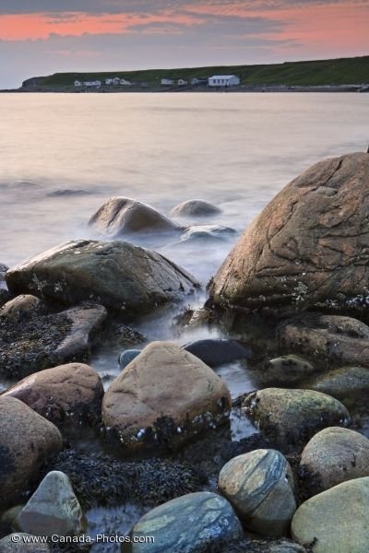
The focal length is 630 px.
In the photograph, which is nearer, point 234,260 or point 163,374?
point 163,374

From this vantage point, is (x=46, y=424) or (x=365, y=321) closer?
(x=46, y=424)

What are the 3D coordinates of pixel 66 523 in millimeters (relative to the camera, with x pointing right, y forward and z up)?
(-766, 4129, -1607)

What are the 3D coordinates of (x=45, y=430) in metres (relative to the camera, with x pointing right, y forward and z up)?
(-1.07, 4.89, -1.19)

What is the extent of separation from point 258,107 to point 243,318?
6954cm

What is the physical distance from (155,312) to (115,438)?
3309mm

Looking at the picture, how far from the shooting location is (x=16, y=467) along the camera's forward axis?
180 inches

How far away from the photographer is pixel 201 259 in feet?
37.1

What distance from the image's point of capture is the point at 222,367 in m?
6.85

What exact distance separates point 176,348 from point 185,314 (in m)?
2.75

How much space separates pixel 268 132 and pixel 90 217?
31467 millimetres

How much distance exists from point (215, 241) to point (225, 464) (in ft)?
26.1

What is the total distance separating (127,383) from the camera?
553cm

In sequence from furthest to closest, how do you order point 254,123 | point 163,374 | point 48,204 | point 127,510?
point 254,123, point 48,204, point 163,374, point 127,510

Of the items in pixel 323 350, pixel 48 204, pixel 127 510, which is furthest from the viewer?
pixel 48 204

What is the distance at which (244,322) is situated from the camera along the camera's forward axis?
26.3 feet

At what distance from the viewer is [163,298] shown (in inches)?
345

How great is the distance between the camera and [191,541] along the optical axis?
3.93 metres

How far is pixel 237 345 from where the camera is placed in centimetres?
722

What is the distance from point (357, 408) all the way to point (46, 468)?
2.86 meters

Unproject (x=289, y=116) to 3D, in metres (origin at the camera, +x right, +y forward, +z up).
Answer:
(9.57, 57.94, 14.63)

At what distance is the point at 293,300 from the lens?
7.78 meters

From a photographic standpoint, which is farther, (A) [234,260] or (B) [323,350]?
(A) [234,260]
